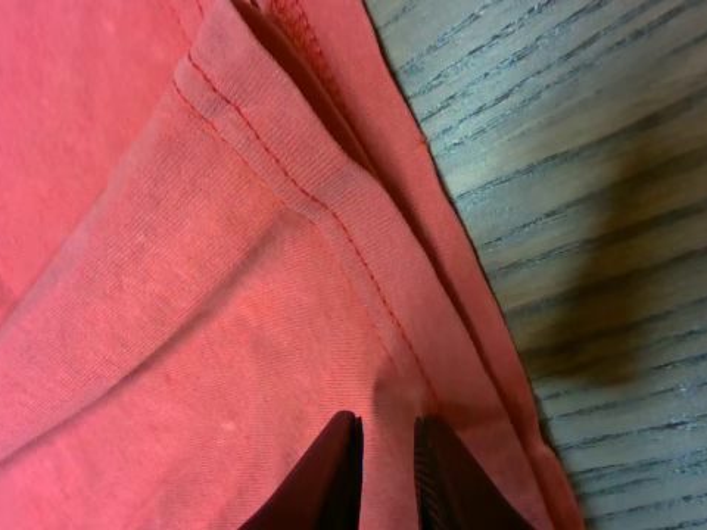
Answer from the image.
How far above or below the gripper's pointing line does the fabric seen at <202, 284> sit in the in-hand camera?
About 2.0 cm up.
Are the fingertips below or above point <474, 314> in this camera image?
In the camera image, the fingertips are below point <474, 314>.
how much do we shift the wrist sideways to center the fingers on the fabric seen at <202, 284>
4.3 cm to the left to line up with the fabric seen at <202, 284>.
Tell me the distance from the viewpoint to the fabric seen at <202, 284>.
11.3 cm or so.
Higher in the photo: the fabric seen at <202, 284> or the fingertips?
In the photo, the fabric seen at <202, 284> appears higher than the fingertips.
